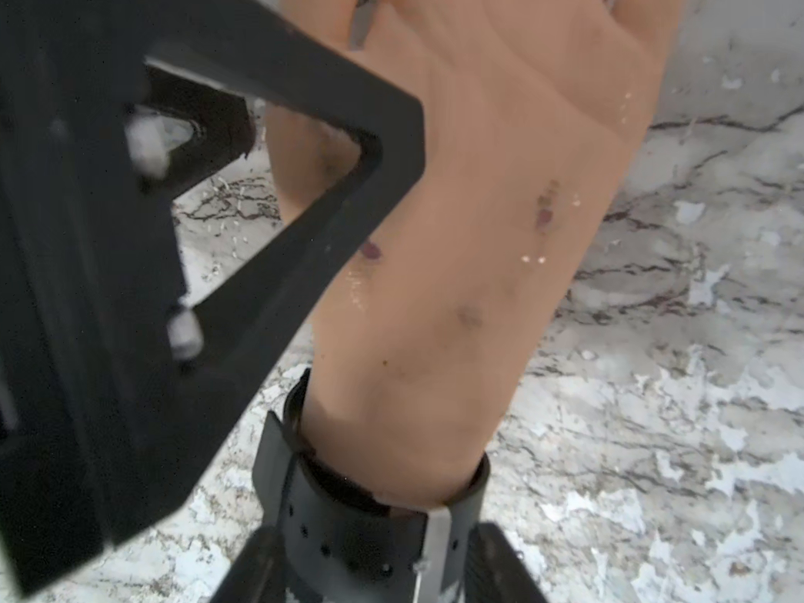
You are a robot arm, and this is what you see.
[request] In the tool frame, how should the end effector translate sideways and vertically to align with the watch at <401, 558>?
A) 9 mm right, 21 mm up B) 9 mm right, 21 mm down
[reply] B
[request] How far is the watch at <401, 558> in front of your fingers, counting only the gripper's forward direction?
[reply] 16 mm
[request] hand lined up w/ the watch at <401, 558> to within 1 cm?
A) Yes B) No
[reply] B
